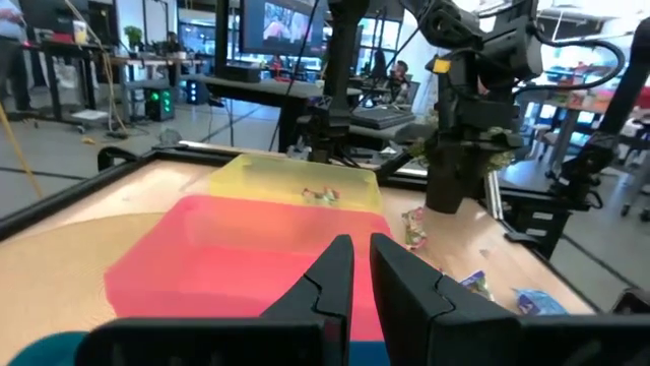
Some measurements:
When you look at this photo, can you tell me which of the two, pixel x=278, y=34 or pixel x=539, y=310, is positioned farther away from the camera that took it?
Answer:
Farther: pixel x=278, y=34
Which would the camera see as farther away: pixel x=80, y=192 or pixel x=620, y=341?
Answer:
Pixel x=80, y=192 is the more distant one.
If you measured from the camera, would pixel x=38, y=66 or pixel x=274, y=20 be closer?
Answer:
Closer: pixel x=274, y=20
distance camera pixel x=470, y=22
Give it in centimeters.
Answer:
That's 47.5 cm.
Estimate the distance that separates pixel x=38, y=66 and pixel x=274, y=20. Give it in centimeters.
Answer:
Roughly 437.8 cm in a straight line.
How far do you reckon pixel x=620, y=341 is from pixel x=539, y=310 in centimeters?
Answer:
approx 41.7 cm
